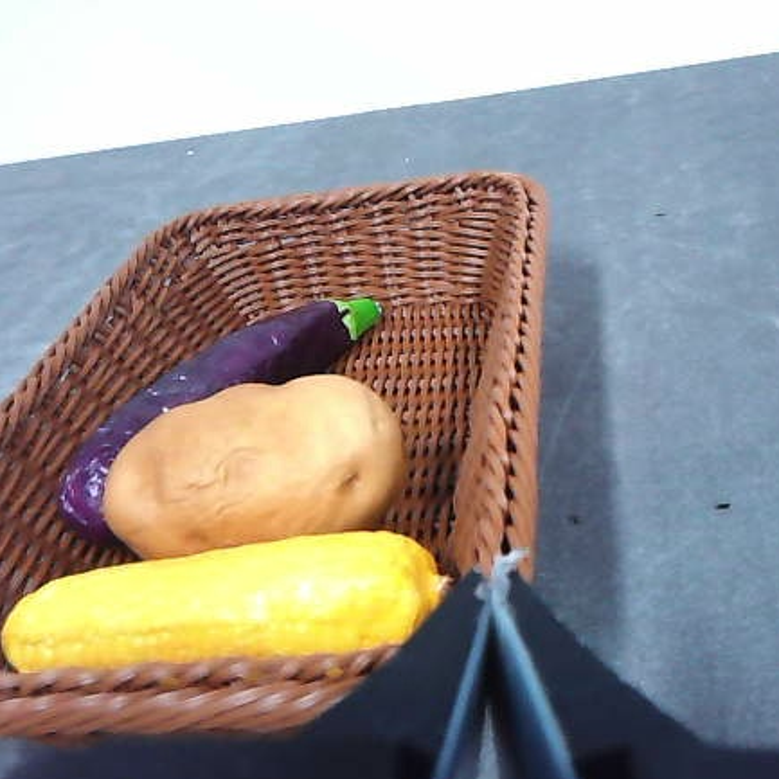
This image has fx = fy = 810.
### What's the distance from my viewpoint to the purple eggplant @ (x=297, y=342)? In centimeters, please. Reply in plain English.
The distance between the lens and the purple eggplant @ (x=297, y=342) is 33.9 cm.

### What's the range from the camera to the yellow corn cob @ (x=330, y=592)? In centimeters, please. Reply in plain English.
Looking through the camera, the yellow corn cob @ (x=330, y=592) is about 21.5 cm away.

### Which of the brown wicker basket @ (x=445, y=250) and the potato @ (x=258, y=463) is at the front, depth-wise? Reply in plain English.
From the camera's viewpoint, the closer of the brown wicker basket @ (x=445, y=250) and the potato @ (x=258, y=463) is the potato.

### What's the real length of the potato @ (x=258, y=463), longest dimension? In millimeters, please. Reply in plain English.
From one end to the other, the potato @ (x=258, y=463) is roughly 89 mm.

